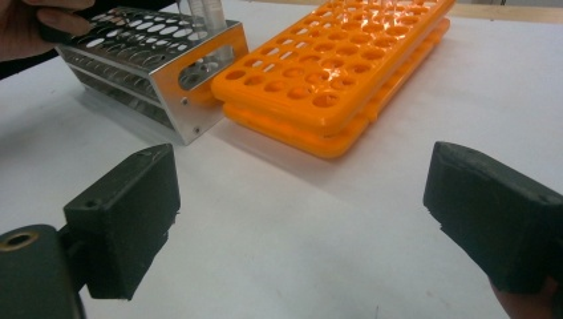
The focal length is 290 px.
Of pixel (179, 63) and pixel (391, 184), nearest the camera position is pixel (391, 184).
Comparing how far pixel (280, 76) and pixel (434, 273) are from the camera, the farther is pixel (280, 76).
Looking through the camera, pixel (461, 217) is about 8cm away.
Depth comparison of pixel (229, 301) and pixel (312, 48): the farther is pixel (312, 48).
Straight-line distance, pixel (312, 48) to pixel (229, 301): 21cm.
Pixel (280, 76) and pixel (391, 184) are 12cm apart.
